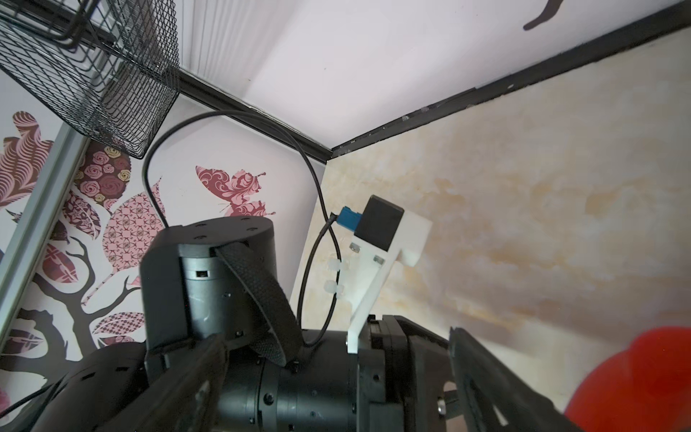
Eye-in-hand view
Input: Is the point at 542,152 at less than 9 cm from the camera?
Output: nope
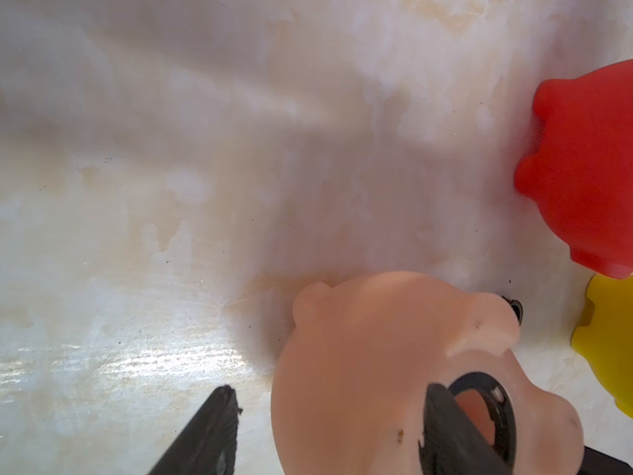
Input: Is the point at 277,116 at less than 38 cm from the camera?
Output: yep
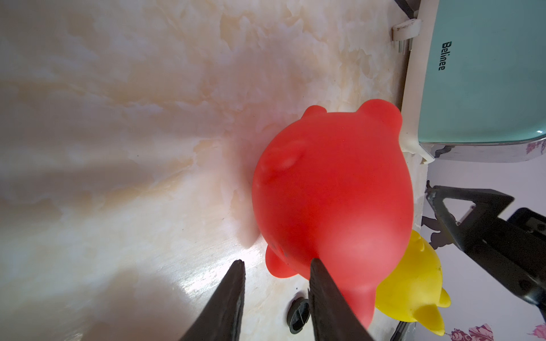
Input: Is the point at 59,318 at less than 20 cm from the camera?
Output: yep
